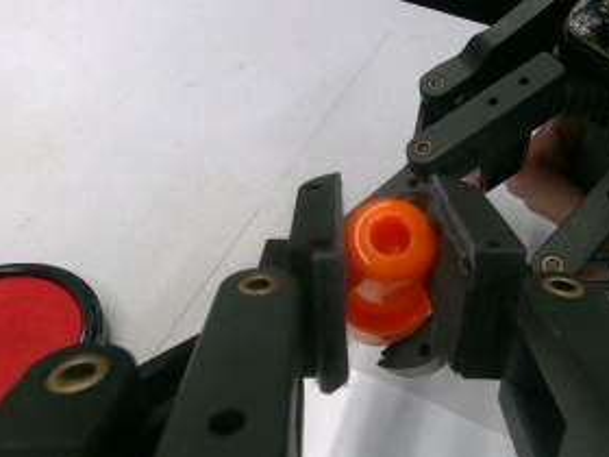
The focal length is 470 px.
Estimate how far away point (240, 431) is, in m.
0.050
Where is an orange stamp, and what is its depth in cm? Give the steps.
Pixel: (388, 270)
Edges: (391, 199), (391, 342)
Size in pixels = 342 - 199 = 143 px
Actual size ≈ 3.2 cm
Distance = focal length · actual size / size in pixels = 470 · 3.2 / 143 = 10.5 cm
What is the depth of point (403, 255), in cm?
10.0
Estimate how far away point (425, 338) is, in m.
0.109
